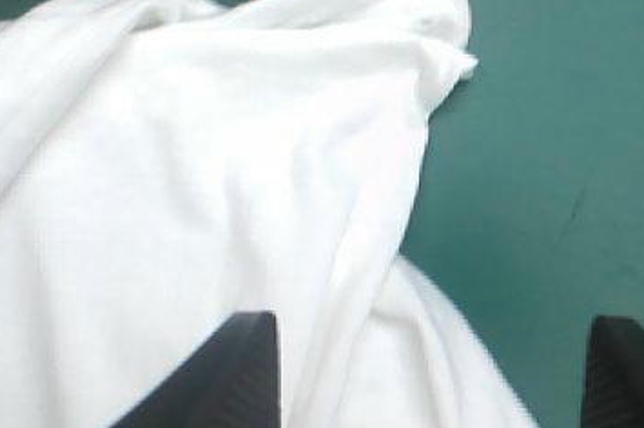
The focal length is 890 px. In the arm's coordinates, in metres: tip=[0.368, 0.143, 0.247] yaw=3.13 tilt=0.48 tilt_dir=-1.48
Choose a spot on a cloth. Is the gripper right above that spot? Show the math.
Cloth: pixel (117, 167)
Spot straight below the gripper: (448, 304)
Offset right in the image ≈ -0.103 m
Offset up in the image ≈ 0.040 m
Image right, in the arm's axes = (cos(yaw), sin(yaw)) = (cos(3.13), sin(3.13)) = (-1.000, 0.012)
Image up, in the arm's axes = (-sin(yaw), cos(yaw)) = (-0.012, -1.000)
Move = offset right · image right + offset up · image up = -0.103 · (-1.000, 0.012) + 0.040 · (-0.012, -1.000) = (0.103, -0.041) m
New position = tip + move = (0.368, 0.143) + (0.103, -0.041) = (0.471, 0.102) m
Length of the move = √(0.103² + (-0.041)²) = 0.111 m
Lined up (within 0.02 m)? 0.111 ≥ 0.02, so no
